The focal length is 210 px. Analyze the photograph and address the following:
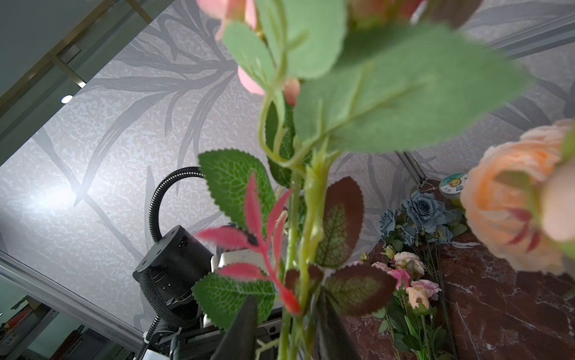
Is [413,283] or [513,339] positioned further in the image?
[413,283]

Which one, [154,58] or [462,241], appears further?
[462,241]

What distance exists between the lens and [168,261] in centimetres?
21.2

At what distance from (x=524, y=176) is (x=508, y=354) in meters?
0.526

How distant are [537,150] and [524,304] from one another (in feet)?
1.782

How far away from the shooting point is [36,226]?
1.765 ft

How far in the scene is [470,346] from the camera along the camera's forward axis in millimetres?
453

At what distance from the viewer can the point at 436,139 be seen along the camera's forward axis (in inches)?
2.24

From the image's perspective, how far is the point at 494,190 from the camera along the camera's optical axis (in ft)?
0.398

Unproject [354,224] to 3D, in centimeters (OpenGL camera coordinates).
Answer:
(2.9, -1.8, -9.3)

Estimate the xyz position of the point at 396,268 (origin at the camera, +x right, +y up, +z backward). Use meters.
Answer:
(0.317, -0.241, -0.634)

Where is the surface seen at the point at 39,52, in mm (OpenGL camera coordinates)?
(-1989, 949, -1684)

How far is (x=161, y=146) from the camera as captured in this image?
0.597 metres

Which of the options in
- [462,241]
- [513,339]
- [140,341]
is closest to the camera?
[513,339]

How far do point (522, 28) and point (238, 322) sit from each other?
59.2 cm

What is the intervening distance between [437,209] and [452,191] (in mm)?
94

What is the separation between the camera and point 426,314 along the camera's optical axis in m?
0.493

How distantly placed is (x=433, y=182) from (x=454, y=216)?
23.5 cm

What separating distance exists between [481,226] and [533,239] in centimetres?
2.1

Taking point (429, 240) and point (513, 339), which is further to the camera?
point (429, 240)

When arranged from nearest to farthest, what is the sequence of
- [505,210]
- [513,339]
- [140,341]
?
[505,210] < [513,339] < [140,341]

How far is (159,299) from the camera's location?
212 millimetres

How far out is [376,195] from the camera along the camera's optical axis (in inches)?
33.46
